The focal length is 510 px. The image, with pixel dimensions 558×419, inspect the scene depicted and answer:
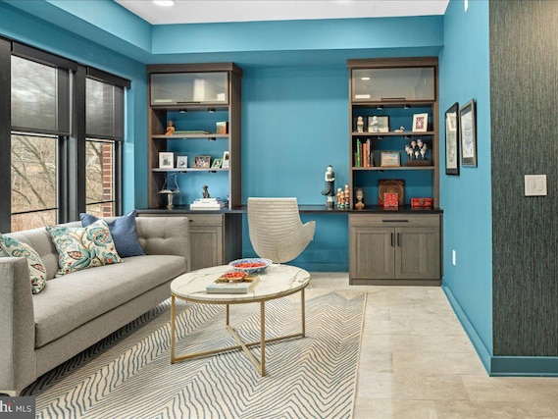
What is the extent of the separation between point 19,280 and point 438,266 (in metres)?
3.80

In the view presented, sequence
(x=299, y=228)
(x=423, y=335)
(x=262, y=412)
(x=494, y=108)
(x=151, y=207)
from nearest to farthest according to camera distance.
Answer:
1. (x=262, y=412)
2. (x=494, y=108)
3. (x=423, y=335)
4. (x=299, y=228)
5. (x=151, y=207)

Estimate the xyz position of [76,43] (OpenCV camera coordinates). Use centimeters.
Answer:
(-173, -142, 440)

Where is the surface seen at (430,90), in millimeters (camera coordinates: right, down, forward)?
(1545, -1214, 5227)

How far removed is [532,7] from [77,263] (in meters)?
3.21

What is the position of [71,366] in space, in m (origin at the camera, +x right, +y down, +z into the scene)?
(-1.19, 0.90, 2.94)

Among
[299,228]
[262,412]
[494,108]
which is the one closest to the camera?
[262,412]

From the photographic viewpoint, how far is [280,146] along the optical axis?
579 centimetres

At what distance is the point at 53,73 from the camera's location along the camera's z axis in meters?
4.24

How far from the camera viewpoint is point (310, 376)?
2745mm

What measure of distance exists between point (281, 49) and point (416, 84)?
56.8 inches

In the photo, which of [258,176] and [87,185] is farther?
[258,176]

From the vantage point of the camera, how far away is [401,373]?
279cm

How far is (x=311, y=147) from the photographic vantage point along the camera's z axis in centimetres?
574

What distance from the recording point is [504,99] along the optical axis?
275 centimetres

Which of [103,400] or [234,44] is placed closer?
[103,400]

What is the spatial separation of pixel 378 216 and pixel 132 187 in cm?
253

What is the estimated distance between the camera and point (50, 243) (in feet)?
11.7

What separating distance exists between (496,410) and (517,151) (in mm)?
1323

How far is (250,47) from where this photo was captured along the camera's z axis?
495 centimetres

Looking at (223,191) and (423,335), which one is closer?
(423,335)

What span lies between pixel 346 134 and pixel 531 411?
3842mm

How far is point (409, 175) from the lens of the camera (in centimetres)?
560
